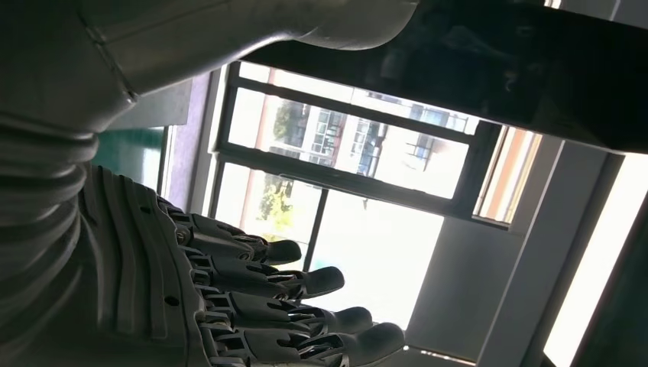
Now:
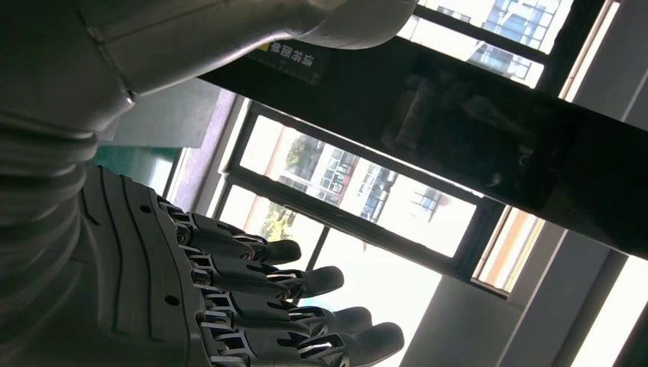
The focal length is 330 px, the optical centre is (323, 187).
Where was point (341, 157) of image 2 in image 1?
[329, 120]
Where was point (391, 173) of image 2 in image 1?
[381, 128]
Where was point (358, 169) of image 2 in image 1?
[346, 129]
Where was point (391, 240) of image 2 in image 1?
[390, 191]
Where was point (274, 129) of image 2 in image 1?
[256, 101]
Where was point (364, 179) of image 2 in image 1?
[354, 138]
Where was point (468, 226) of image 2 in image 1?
[463, 166]
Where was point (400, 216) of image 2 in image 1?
[395, 169]
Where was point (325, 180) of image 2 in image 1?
[316, 146]
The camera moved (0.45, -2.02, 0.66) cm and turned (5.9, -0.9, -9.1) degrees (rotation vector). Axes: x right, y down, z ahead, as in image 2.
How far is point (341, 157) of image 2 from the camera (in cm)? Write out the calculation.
Same point in image 1: (329, 120)
Lens distortion: small
Without the rotation = (329, 120) rotated by (-5.9, 0.9, 9.1) degrees = (342, 157)
Parallax in x = 342 − 341 = 1 px, too small to triangulate
Depth ≈ 271.9 cm
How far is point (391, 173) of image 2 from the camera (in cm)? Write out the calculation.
Same point in image 1: (381, 128)
Lens distortion: small
Without the rotation = (381, 128) rotated by (-5.9, 0.9, 9.1) degrees = (392, 172)
Parallax in x = 392 − 391 = 1 px, too small to triangulate
Depth ≈ 265.5 cm
